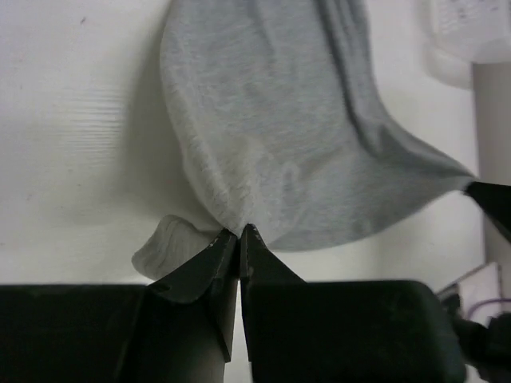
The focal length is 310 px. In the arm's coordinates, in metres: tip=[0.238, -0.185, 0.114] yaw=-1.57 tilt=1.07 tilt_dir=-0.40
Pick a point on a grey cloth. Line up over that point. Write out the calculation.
Grey cloth: at (295, 151)
Where the gripper would land: (175, 225)
Offset right in the picture ≈ 0.144 m
Offset up in the picture ≈ 0.073 m
Picture right, in the arm's axes = (cos(yaw), sin(yaw)) = (cos(-1.57), sin(-1.57)) = (0.001, -1.000)
Picture up, in the arm's axes = (-sin(yaw), cos(yaw)) = (1.000, 0.001)
Move = offset right × picture right + offset up × picture up = 0.144 × (0.001, -1.000) + 0.073 × (1.000, 0.001) = (0.073, -0.144) m
New position = tip + move = (0.238, -0.185) + (0.073, -0.144) = (0.311, -0.329) m
Distance to move = √(0.073² + (-0.144)²) = 0.161 m
Already lined up (within 0.02 m)? 0.161 ≥ 0.02, so no
